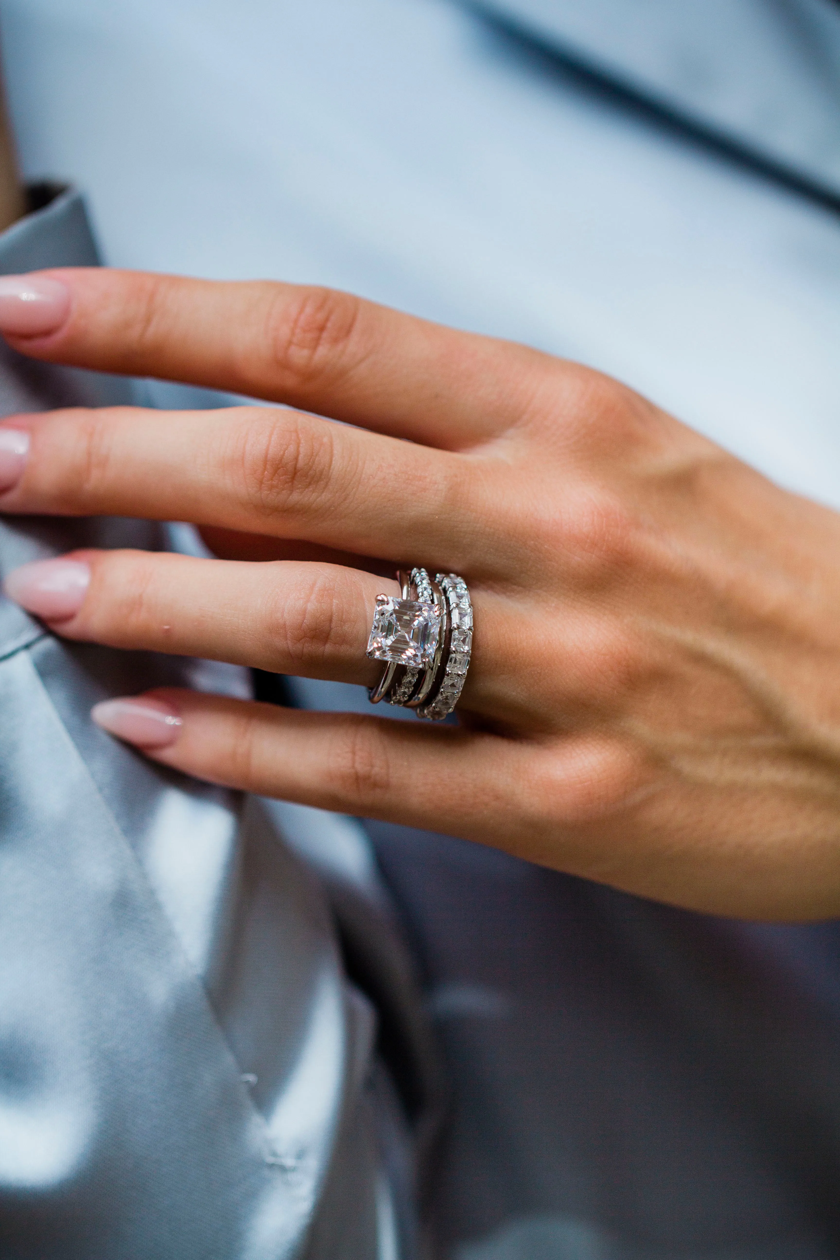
The stacked ring set lies at roughly 14.7 cm from the camera.
From the viewpoint of this photo, the emerald-cut diamond is 14.6 cm away.
From the lens, the point at [732, 301] is about 21.4 cm away.
Seen from the camera, the point at [575, 513] lies at a depth of 16.4 cm.
In camera coordinates, the point at [209, 214] has a depth of 20.7 cm.
The estimated depth of the point at [357, 927] from the camera is 19.2 cm.
